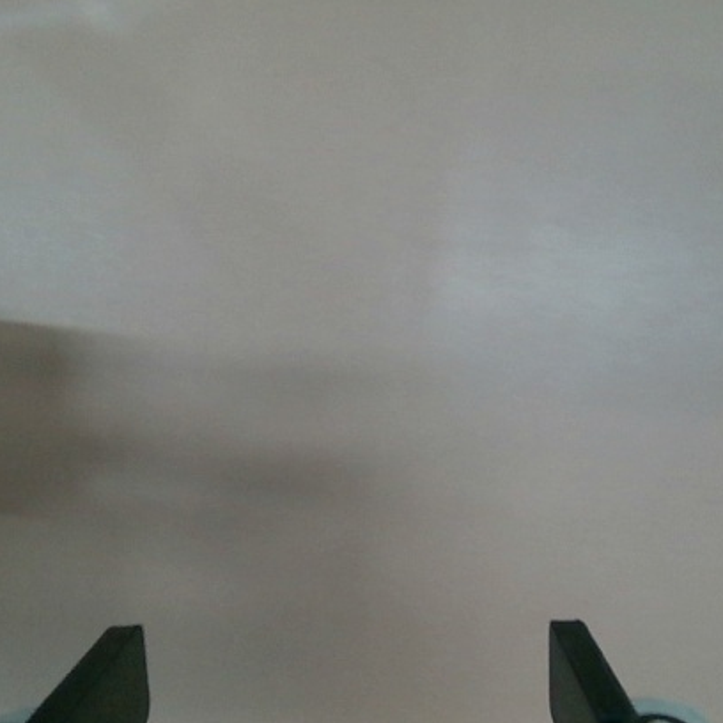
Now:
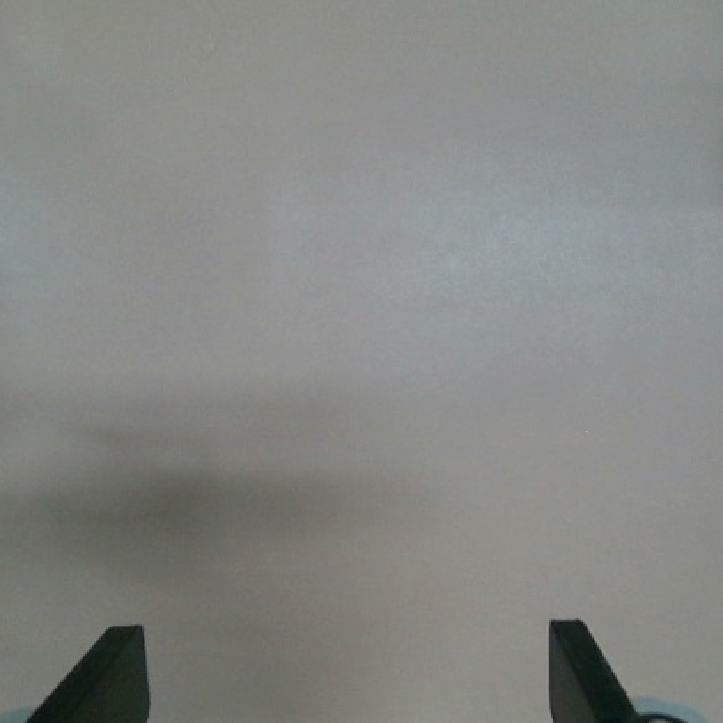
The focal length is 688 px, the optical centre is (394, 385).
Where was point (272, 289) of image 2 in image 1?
[433, 372]
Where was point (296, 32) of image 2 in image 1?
[479, 109]
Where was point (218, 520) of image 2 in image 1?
[359, 604]
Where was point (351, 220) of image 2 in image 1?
[522, 306]
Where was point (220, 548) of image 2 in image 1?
[358, 633]
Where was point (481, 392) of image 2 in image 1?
[646, 492]
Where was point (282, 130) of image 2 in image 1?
[457, 209]
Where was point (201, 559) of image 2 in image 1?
[337, 643]
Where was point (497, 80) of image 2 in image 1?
[688, 168]
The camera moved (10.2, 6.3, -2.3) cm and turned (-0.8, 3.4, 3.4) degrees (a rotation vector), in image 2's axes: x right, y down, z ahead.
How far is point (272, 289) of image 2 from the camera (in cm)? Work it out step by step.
Match in image 1: (433, 372)
Lens distortion: small
Without the rotation = (433, 372) rotated by (0.8, -3.4, -3.4) degrees = (391, 361)
Shift in x = 391 - 272 = 119 px
Pixels from centre = 391 - 394 = -3 px
Depth = (focal length * move right - pixels from centre * move ahead) / shift = (688 * 10.2 - (-3) * (-2.3)) / 119 = (7017.6 - 6.9) / 119 = 7010.7 / 119 = 58.9 cm
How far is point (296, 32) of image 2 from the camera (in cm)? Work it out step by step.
Match in image 1: (479, 109)
Lens distortion: small
Without the rotation = (479, 109) rotated by (0.8, -3.4, -3.4) degrees = (421, 96)
Shift in x = 421 - 296 = 125 px
Pixels from centre = 421 - 394 = 27 px
Depth = (focal length * move right - pixels from centre * move ahead) / shift = (688 * 10.2 - 27 * (-2.3)) / 125 = (7017.6 - (-62.1)) / 125 = 7079.7 / 125 = 56.6 cm
